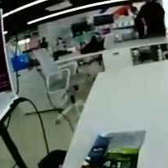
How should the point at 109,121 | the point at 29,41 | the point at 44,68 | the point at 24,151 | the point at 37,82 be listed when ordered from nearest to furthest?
the point at 109,121, the point at 24,151, the point at 44,68, the point at 37,82, the point at 29,41

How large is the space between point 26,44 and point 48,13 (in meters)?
1.042

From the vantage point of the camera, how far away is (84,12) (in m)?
4.745

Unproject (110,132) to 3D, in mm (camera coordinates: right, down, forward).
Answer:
(63, 119, 424)

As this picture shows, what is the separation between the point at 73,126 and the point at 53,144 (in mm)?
378

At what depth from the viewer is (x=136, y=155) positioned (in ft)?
1.015

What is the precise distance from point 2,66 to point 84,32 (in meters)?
4.327

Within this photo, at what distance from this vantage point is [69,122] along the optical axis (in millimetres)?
2280

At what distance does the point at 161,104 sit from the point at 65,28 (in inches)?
178.69

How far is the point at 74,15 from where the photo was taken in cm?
474.3

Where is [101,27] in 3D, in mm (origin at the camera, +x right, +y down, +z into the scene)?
(409, -1501, 4546)

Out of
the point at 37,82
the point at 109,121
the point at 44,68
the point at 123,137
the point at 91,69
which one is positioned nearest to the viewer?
the point at 123,137

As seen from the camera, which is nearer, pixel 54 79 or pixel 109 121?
pixel 109 121

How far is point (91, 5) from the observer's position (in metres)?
4.670

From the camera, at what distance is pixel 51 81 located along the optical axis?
229.1cm

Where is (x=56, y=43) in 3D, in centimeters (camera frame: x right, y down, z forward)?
(-75.9, -104.4, 454.3)

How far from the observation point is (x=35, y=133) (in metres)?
2.235

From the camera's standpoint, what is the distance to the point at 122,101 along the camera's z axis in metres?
0.588

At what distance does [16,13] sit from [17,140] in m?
3.698

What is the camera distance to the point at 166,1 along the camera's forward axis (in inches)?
158.73

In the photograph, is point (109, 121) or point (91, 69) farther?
point (91, 69)

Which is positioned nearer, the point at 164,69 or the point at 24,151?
the point at 164,69

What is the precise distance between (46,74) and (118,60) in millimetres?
999
